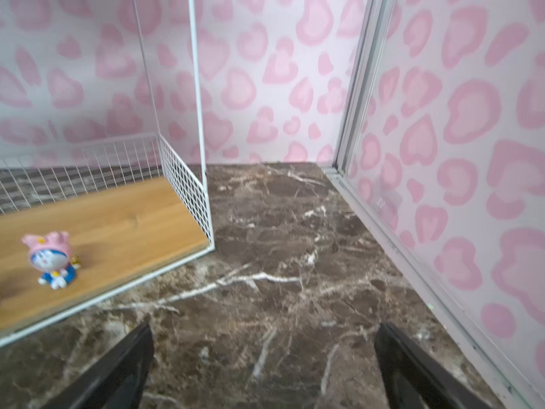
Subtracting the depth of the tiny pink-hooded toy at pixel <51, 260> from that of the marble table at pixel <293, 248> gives one hundred one millimetres.
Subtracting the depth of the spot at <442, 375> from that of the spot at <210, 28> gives three hundred thirty millimetres.
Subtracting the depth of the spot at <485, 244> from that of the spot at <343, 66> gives one hundred ninety-two millimetres.
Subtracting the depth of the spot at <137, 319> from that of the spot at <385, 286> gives fifty-four millimetres.
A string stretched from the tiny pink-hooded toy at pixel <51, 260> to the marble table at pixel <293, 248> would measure two hundred forty-six millimetres.
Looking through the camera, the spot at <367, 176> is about four hundred ninety-five millimetres away.
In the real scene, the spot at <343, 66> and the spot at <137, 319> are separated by five hundred twenty-three millimetres, point to point.
